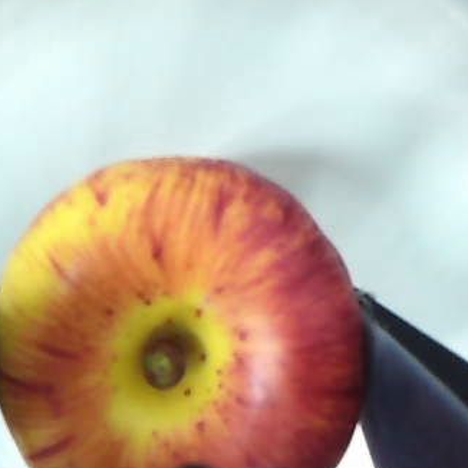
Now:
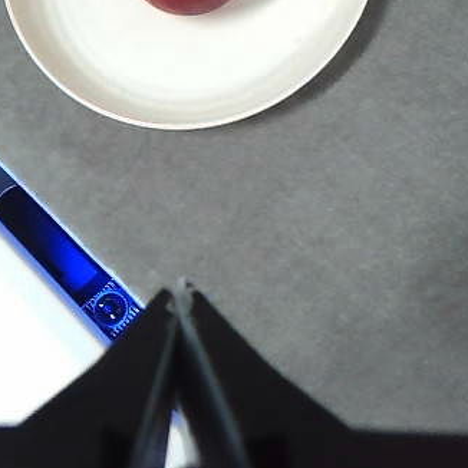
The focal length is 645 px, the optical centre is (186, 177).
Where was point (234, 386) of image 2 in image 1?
on the gripper
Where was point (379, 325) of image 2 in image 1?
out of view
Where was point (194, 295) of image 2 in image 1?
on the gripper
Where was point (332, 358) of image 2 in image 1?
out of view
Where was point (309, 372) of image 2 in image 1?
out of view
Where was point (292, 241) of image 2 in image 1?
out of view
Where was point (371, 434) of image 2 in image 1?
on the gripper
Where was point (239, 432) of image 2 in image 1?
on the gripper
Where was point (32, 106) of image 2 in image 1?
out of view
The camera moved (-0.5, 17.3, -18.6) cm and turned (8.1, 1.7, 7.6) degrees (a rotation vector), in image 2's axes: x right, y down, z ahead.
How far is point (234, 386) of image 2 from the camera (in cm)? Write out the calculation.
Same point in image 1: it moves with the camera, so can't triangulate
Estimated depth ≈ 9.0 cm
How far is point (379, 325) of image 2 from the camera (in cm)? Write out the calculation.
Same point in image 1: out of view, so can't triangulate
Estimated depth ≈ 32.8 cm
